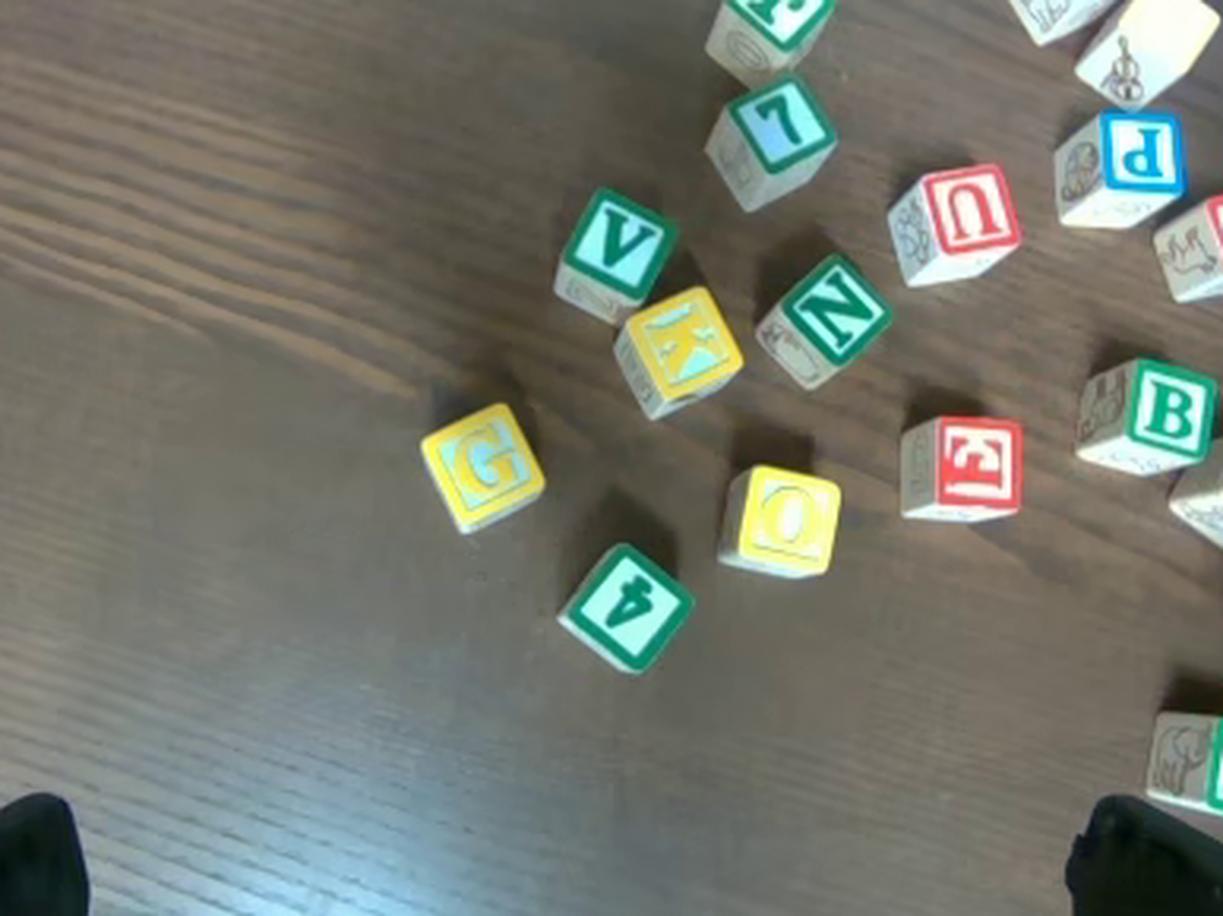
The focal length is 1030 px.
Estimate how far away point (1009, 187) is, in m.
0.387
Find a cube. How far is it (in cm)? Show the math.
Pixel: (1155, 36)
Edges: (1115, 14), (1181, 73)
Span in pixels = √((1181 − 1115)² + (73 − 14)²) = 89 px
Actual span ≈ 3.2 cm
Distance from the camera = focal length × actual span / span in pixels = 1030 × 3.2 / 89 = 37.0 cm
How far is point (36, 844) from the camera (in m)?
0.091
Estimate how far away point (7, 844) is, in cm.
8.7
